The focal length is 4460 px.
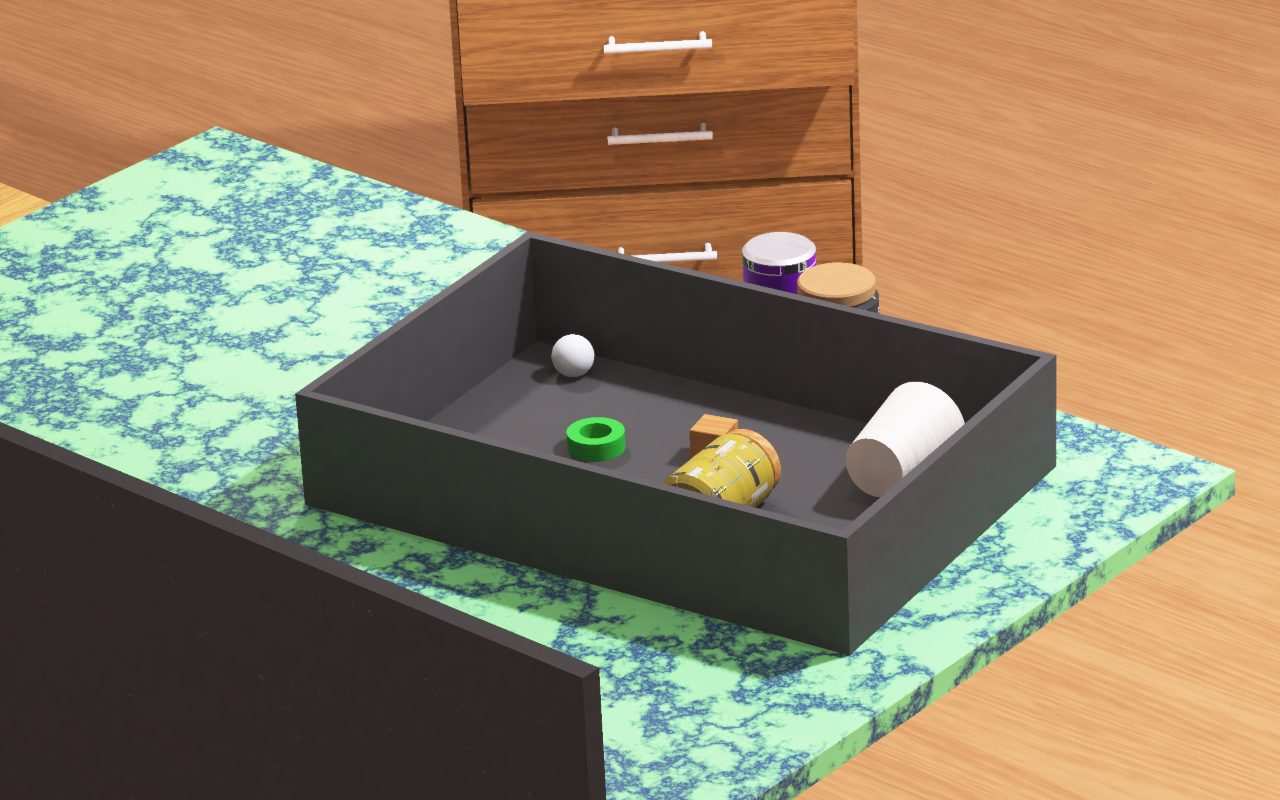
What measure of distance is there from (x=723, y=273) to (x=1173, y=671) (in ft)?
2.849

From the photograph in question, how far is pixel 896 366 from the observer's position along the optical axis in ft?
14.154

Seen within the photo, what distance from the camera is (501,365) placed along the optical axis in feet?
14.775

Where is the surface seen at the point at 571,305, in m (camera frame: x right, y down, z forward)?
(-0.069, -0.096, 4.506)

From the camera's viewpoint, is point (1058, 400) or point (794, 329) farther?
point (1058, 400)

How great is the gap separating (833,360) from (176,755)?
809 mm

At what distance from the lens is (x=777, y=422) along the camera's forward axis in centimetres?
437.2

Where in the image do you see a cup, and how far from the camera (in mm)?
(901, 436), 4183 mm

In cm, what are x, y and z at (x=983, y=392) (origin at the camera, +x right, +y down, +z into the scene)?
(32.9, -0.7, 427.1)

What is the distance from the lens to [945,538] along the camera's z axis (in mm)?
4096

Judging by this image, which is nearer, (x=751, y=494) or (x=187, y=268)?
(x=751, y=494)

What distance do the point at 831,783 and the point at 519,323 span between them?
0.807 metres

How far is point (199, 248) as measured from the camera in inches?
188.55

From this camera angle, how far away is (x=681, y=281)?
4.415 m

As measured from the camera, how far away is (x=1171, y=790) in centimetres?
499.8

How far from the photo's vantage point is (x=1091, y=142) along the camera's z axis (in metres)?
6.561

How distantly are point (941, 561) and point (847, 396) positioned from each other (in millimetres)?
313
